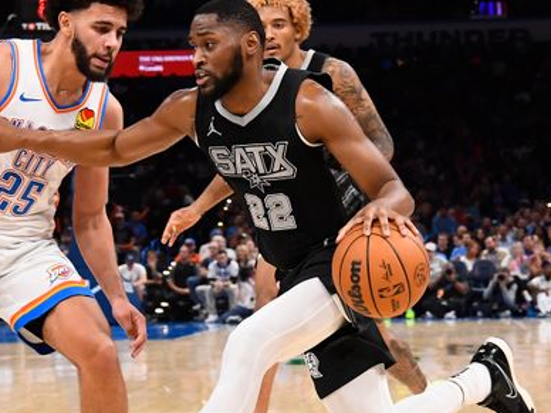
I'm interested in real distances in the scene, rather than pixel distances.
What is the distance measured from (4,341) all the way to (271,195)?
38.1ft

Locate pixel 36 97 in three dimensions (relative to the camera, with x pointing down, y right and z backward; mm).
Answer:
(-397, -865, -4638)

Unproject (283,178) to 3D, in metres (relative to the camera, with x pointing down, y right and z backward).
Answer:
(-0.09, 0.03, -4.34)

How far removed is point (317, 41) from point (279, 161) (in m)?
26.8

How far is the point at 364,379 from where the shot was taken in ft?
14.5

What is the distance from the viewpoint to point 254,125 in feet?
14.0

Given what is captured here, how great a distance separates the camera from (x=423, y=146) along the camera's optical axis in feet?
93.6

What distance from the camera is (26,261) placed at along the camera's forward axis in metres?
4.59

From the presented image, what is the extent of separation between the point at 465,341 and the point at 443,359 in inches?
95.2

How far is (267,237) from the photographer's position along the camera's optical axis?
4.57 metres

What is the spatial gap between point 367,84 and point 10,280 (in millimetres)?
25710

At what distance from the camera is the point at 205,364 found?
458 inches

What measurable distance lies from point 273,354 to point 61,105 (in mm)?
1265

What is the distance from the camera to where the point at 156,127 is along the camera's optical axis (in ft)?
14.6

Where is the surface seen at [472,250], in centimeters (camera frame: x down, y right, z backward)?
(65, 289, -1938)

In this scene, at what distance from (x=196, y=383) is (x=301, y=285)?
574cm

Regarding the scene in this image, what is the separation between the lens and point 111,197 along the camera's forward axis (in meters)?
22.7

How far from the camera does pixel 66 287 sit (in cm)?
452
